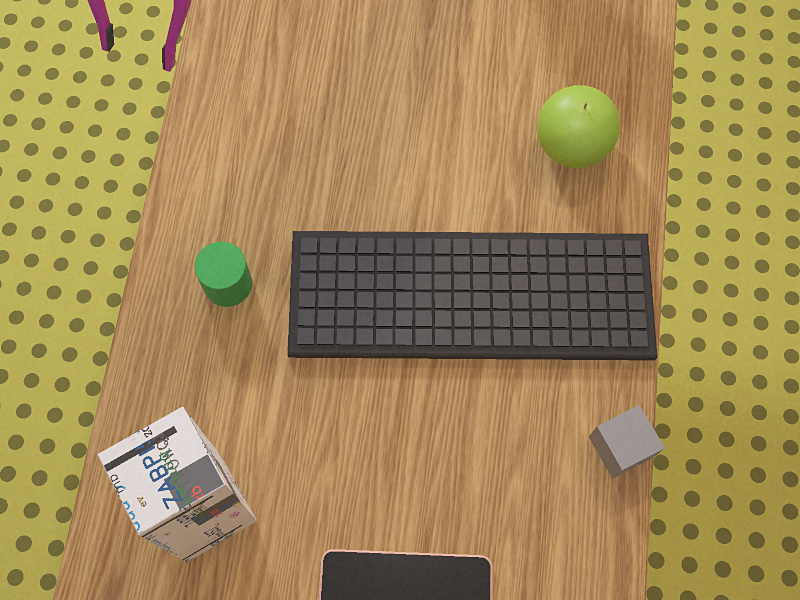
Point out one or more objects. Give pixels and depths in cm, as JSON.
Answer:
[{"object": "box", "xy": [176, 487], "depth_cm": 80.4}, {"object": "cube", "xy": [626, 441], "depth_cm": 97.5}]

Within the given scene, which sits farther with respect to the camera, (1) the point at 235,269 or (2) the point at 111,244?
(2) the point at 111,244

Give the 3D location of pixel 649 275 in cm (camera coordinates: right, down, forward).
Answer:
(24.8, -2.4, 106.2)

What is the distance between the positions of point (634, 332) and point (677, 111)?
1.280 meters

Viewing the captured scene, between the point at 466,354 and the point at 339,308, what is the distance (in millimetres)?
132

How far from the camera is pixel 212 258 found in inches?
40.31

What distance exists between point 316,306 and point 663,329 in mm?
1154

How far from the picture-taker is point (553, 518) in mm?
996

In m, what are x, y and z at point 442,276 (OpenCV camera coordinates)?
(0.042, -0.023, 1.057)

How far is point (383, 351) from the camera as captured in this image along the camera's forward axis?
1034 millimetres

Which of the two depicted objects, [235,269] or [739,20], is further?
[739,20]

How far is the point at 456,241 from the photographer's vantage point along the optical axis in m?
1.070

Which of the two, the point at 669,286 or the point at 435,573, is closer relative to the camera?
the point at 435,573

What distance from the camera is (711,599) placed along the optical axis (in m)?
1.877

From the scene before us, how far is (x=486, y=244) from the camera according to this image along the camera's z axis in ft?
3.506

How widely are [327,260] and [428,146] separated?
0.170 meters

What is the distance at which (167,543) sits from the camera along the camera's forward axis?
86.9 centimetres

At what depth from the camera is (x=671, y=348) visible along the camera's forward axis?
2.030 meters
